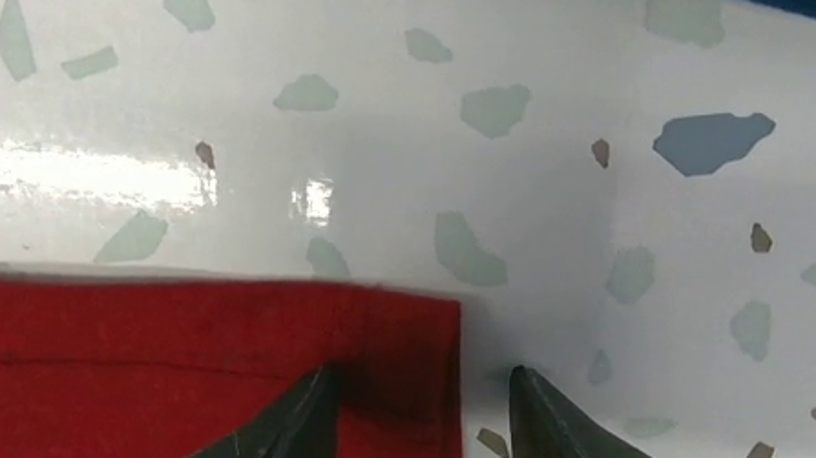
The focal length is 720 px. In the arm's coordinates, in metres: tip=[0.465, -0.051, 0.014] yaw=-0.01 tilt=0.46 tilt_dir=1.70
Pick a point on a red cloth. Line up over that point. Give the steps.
Red cloth: at (24, 396)
Going straight down, the gripper lands at: (421, 379)
Error right in the image ≈ -0.090 m
Error up in the image ≈ -0.010 m
Image right, in the arm's axes = (cos(yaw), sin(yaw)) = (cos(-0.01), sin(-0.01)) = (1.000, -0.010)
Image up, in the arm's axes = (-sin(yaw), cos(yaw)) = (0.010, 1.000)
Move = error right * image right + error up * image up = -0.090 * (1.000, -0.010) + (-0.010) * (0.010, 1.000) = (-0.090, -0.009) m
Goal = tip + move = (0.465, -0.051) + (-0.090, -0.009) = (0.375, -0.060) m
Distance to move = sqrt((-0.090)^2 + (-0.009)^2) = 0.090 m
Lined up to begin with (within 0.02 m)? 0.090 >= 0.02, so no
